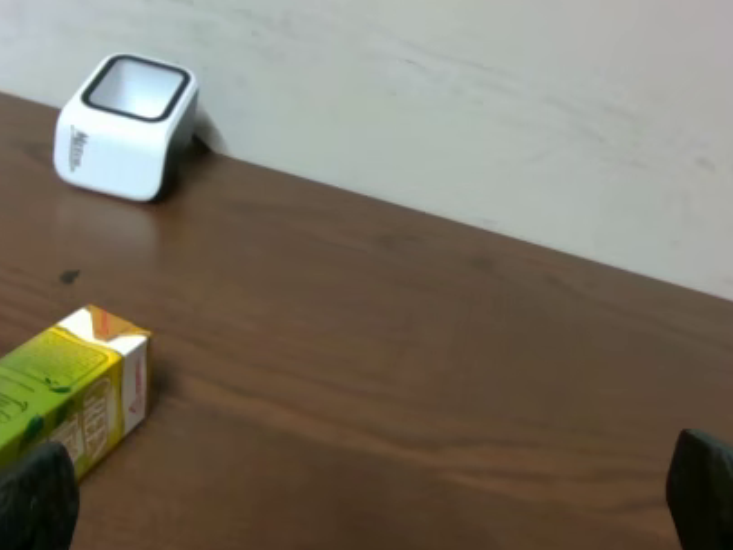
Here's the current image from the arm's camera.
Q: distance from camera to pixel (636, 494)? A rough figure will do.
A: Roughly 35 centimeters.
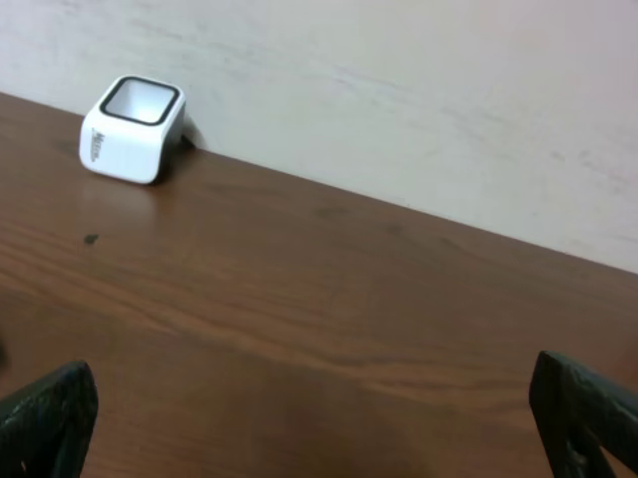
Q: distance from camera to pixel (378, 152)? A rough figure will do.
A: Roughly 60 centimeters.
